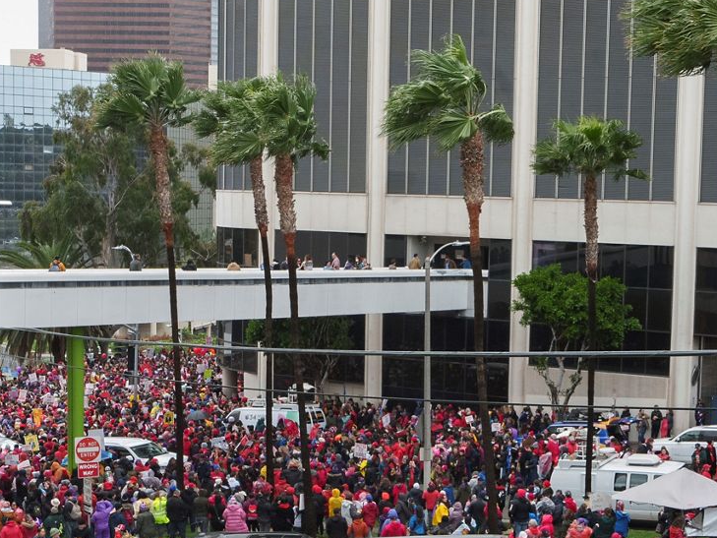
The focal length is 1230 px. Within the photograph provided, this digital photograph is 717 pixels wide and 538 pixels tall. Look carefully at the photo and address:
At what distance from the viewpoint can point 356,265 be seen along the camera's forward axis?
49559mm

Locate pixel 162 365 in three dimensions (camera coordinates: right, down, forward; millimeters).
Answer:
(-10041, 4944, 62724)

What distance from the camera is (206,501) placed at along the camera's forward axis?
90.5 feet

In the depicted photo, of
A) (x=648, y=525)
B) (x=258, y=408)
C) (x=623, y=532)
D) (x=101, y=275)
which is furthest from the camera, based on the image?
(x=258, y=408)

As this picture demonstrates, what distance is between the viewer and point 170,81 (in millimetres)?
30749

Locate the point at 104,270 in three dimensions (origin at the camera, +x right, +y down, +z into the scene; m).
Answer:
(-7.68, 0.06, 36.95)

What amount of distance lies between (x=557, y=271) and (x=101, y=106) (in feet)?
65.9

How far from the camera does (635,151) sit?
4632cm

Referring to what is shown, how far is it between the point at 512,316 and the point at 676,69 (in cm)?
3047

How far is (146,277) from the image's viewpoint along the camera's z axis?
37082 mm

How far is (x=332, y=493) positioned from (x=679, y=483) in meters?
7.82

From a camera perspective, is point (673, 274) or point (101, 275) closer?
point (101, 275)

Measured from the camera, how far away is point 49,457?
1381 inches

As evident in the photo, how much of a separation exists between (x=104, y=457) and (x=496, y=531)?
13.0 meters

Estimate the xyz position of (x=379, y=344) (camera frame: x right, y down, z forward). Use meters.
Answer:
(0.90, 3.33, 54.10)

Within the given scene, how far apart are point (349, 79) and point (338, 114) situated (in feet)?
5.27

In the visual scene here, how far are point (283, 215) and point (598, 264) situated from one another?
21215 mm

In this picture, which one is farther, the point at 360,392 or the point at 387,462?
the point at 360,392

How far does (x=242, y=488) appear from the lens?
30.8 meters

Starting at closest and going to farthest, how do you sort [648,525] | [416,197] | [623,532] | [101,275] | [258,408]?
[623,532] < [648,525] < [101,275] < [258,408] < [416,197]

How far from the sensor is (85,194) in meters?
72.1

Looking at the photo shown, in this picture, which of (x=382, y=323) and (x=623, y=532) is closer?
(x=623, y=532)

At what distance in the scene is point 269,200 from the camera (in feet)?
183
